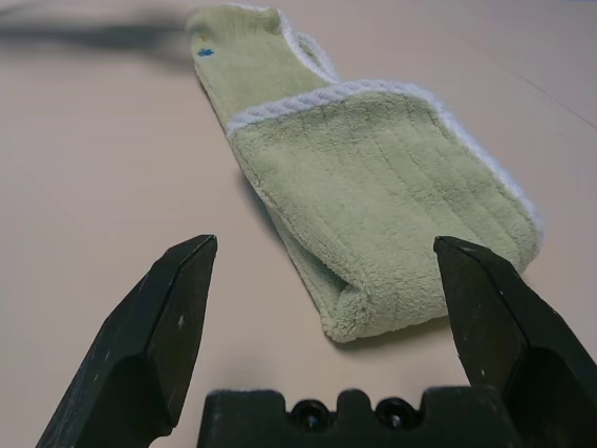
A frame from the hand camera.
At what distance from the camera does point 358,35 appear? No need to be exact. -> 18 in
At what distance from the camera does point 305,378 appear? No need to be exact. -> 7 in
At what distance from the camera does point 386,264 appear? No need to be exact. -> 7 in
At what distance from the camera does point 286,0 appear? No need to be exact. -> 20 in
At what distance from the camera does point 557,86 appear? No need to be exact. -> 19 in
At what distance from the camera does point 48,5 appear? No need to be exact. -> 14 in
